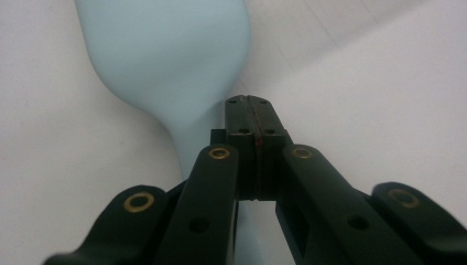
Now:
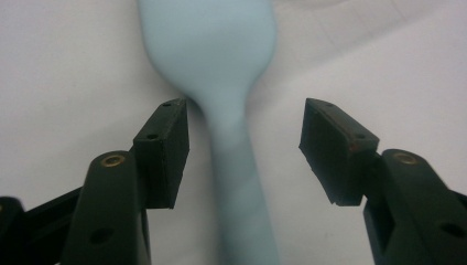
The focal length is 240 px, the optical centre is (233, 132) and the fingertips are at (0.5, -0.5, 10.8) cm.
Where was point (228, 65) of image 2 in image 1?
[193, 74]
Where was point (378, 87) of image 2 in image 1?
[386, 84]
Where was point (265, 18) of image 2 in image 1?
[236, 11]
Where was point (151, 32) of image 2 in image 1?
[93, 43]
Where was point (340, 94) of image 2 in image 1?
[341, 95]
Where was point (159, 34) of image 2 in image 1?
[102, 45]
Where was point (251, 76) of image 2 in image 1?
[223, 84]
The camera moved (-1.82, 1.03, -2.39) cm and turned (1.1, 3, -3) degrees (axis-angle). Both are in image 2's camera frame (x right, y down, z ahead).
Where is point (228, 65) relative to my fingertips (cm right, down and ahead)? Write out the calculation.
In image 1: (193, 74)
Lens distortion: small
With the camera's turn undone = (193, 74) rotated by (-1.1, -3, 3) degrees = (183, 76)
Shift in x = 183 - 228 = -45 px
Pixels from centre = 183 - 233 = -50 px
Depth = (focal length × move right - pixels from centre × move ahead) / shift = (240 × (-1.82) - (-50) × (-2.39)) / (-45) = (-436.8 - 119.5) / (-45) = -556.3 / (-45) = 12.4 cm
Right of the camera = (x - centre x) × depth / focal length = (228 - 233) × 12.4 / 240 = -0.3 cm
Down from the camera = (y - centre y) × depth / focal length = (65 - 132) × 12.4 / 240 = -3.5 cm
From the fingertips = (right, down, depth) - fingertips = (-0.3, -3.5, 12.4) - (0.5, -0.5, 10.8) = (-0.8, -3.0, 1.6) cm
Would the fingertips close on that exact spot? no
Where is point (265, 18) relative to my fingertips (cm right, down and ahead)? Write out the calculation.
In image 1: (236, 11)
Lens distortion: small
With the camera's turn undone = (236, 11) rotated by (-1.1, -3, 3) degrees = (230, 17)
Shift in x = 230 - 265 = -35 px
Pixels from centre = 230 - 233 = -3 px
Depth = (focal length × move right - pixels from centre × move ahead) / shift = (240 × (-1.82) - (-3) × (-2.39)) / (-35) = (-436.8 - 7.17) / (-35) = -443.97 / (-35) = 12.7 cm
Right of the camera = (x - centre x) × depth / focal length = (265 - 233) × 12.7 / 240 = 1.7 cm
Down from the camera = (y - centre y) × depth / focal length = (18 - 132) × 12.7 / 240 = -6.0 cm
From the fingertips = (right, down, depth) - fingertips = (1.7, -6.0, 12.7) - (0.5, -0.5, 10.8) = (1.2, -5.5, 1.9) cm
Would the fingertips close on that exact spot? no
